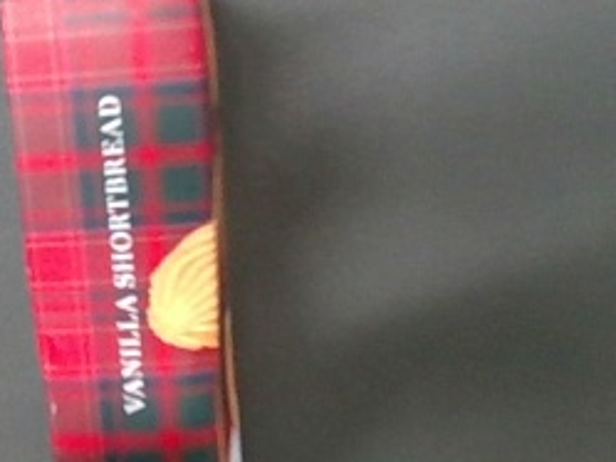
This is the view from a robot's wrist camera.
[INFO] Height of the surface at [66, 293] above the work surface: 10 centimetres
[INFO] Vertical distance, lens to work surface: 29 centimetres
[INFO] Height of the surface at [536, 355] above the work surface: 0 centimetres
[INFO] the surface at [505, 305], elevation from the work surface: 0 centimetres
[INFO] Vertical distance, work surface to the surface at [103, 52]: 10 centimetres
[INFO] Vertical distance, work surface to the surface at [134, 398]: 10 centimetres
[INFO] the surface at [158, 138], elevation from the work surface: 10 centimetres
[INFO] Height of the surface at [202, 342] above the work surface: 10 centimetres
